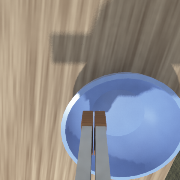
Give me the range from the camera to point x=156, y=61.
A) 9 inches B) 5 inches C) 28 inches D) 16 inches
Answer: B) 5 inches
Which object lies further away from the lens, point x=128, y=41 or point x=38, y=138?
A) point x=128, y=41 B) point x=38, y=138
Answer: B) point x=38, y=138
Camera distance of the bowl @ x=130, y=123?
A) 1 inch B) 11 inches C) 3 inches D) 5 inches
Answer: D) 5 inches
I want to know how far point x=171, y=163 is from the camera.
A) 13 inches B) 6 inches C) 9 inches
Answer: B) 6 inches
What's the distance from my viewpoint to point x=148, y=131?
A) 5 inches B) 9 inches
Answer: A) 5 inches
